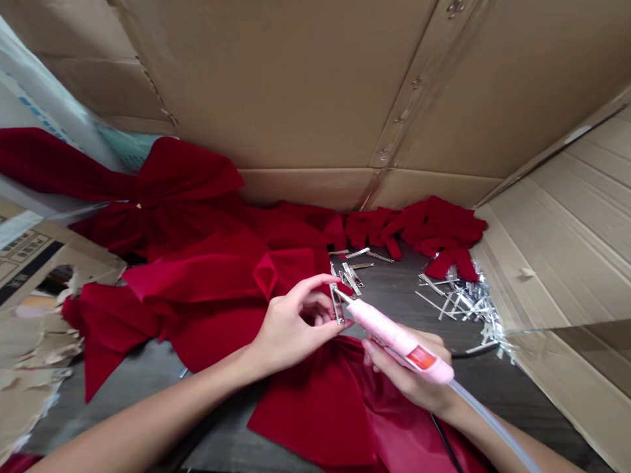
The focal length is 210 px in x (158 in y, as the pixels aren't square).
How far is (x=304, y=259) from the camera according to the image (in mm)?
341

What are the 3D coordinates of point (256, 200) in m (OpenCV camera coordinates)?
(-0.126, -0.100, 0.448)

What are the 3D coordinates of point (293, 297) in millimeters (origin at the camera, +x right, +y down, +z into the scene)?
(-22, 81, 211)

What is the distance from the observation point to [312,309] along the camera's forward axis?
0.857 feet

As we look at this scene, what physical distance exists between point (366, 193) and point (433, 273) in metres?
0.266

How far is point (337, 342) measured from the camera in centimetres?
27.9

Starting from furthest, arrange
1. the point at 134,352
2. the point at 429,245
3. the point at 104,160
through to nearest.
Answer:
the point at 429,245 > the point at 104,160 > the point at 134,352

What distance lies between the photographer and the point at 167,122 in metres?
0.294

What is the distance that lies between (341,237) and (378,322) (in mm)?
292

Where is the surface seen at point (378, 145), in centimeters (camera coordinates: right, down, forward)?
(11.0, -21.0, 37.8)

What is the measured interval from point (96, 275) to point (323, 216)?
1.422 feet

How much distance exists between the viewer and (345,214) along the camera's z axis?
1.807ft

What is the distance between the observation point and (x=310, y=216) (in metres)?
0.495

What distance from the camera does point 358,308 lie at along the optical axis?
20.8 centimetres

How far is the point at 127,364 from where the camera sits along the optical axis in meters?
0.263

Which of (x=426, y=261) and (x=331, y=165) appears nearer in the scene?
(x=331, y=165)

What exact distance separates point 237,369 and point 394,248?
384 millimetres

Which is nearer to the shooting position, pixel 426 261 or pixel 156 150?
pixel 156 150

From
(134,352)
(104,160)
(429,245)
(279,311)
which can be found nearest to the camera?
(279,311)

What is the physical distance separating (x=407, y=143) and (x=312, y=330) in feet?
1.368

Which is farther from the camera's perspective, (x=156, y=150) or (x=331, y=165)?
(x=331, y=165)

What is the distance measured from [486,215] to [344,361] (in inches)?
19.17

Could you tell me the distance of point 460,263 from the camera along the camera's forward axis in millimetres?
436
